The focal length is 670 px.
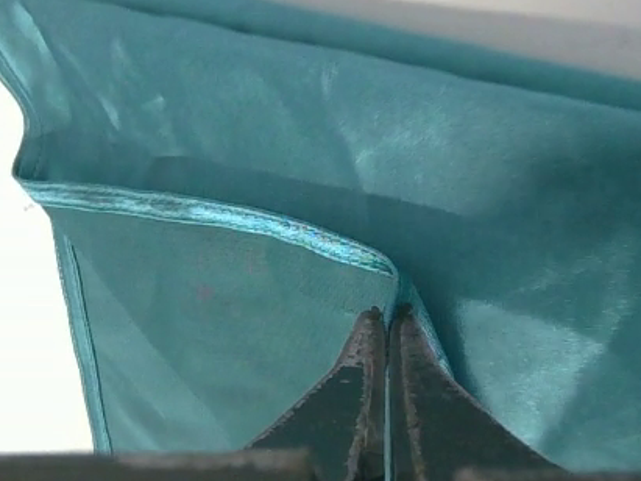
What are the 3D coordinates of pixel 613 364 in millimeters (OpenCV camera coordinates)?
(61, 26, 133)

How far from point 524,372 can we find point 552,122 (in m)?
0.059

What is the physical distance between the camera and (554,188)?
0.126 m

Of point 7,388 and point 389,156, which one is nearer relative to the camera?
point 389,156

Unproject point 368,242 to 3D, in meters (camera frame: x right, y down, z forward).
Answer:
(0.012, 0.001, 0.163)

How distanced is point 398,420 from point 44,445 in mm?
322

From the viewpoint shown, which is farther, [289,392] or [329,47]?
[289,392]

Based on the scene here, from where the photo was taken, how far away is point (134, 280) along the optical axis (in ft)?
0.743

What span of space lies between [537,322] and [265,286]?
0.079 metres

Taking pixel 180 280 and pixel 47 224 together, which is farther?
pixel 47 224

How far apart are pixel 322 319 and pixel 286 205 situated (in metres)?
0.032

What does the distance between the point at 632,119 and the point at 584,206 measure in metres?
0.019

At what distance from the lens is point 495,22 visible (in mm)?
128

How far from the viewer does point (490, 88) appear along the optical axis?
0.127 m

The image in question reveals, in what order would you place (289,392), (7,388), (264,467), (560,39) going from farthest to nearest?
1. (7,388)
2. (289,392)
3. (560,39)
4. (264,467)

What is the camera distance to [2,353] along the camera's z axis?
0.346 meters

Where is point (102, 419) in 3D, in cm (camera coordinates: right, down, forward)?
(-8.9, 7.4, 28.8)

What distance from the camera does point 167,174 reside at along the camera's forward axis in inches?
7.78

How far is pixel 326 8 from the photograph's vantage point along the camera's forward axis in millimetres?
152

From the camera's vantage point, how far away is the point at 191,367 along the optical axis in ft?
0.763

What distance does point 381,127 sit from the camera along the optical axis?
14.4cm

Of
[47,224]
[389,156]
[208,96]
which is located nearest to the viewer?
[389,156]
